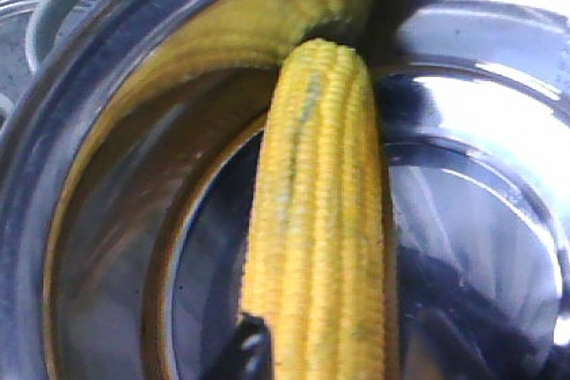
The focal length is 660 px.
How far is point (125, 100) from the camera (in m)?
0.214
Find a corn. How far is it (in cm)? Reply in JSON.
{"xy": [313, 275], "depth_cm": 19.7}
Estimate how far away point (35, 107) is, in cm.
20.3
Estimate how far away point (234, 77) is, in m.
0.245
